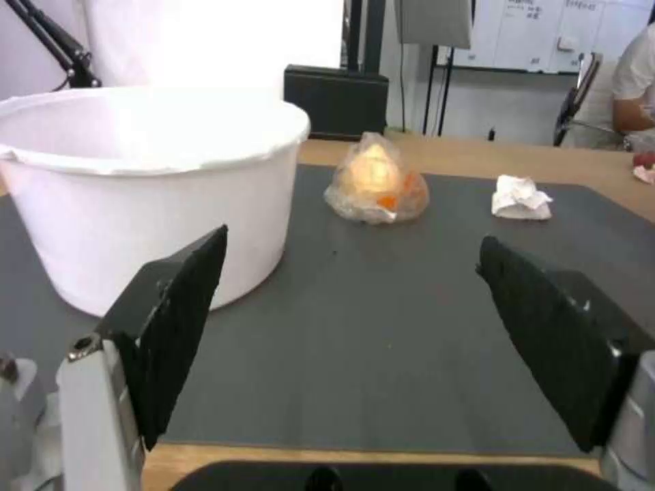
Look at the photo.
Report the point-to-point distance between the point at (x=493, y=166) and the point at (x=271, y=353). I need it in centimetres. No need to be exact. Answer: about 53 cm
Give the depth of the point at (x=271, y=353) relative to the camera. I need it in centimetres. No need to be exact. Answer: about 21 cm
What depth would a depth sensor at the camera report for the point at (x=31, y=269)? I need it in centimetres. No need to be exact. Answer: about 25 cm
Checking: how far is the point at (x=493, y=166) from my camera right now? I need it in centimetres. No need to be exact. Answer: about 59 cm
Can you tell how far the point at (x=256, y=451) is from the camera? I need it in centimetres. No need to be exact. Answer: about 17 cm
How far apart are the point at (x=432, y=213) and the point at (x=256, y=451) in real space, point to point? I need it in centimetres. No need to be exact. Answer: about 31 cm
